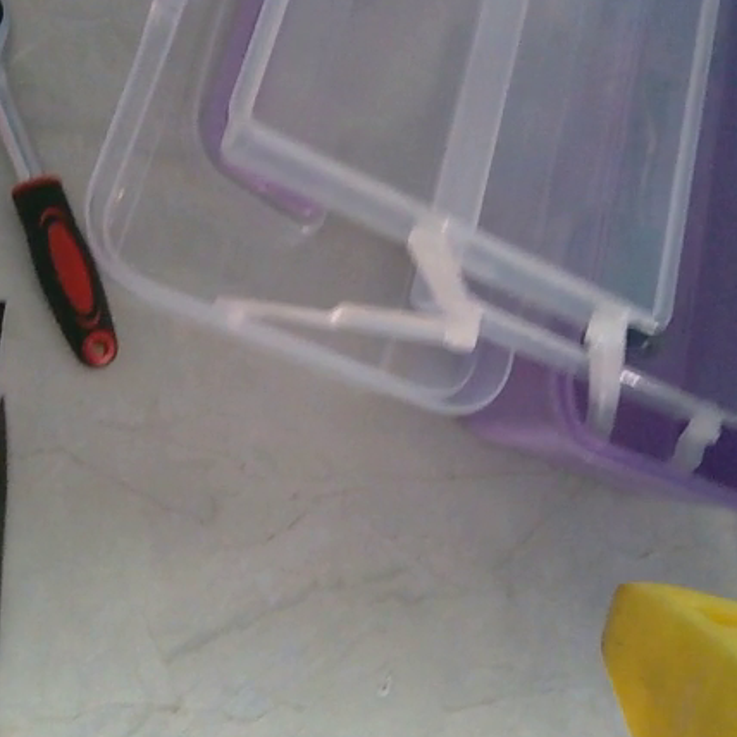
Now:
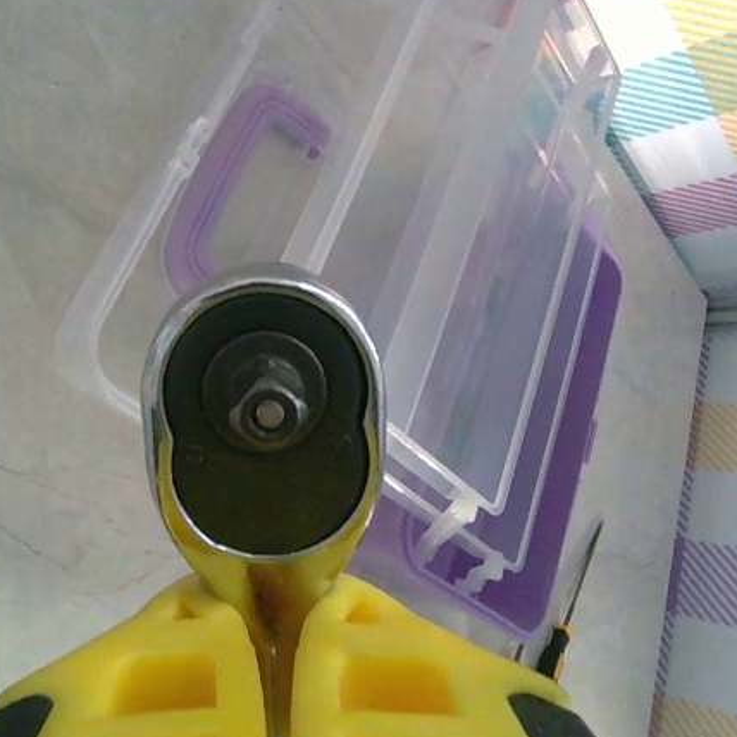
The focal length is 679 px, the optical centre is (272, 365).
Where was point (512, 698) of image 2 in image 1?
on the gripper
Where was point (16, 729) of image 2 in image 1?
on the gripper
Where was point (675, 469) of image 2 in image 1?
out of view
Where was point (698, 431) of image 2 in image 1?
out of view
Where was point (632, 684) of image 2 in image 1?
out of view
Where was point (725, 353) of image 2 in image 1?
out of view
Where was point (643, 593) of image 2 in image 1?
out of view
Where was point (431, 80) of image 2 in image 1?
out of view
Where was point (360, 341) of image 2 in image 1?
moved
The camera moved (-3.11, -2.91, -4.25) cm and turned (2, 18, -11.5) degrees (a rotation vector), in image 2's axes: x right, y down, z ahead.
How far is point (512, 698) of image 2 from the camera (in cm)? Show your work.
Match in image 1: it moves with the camera, so can't triangulate
Depth ≈ 6.2 cm
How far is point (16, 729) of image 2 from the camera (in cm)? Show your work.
Match in image 1: it moves with the camera, so can't triangulate
Depth ≈ 5.7 cm
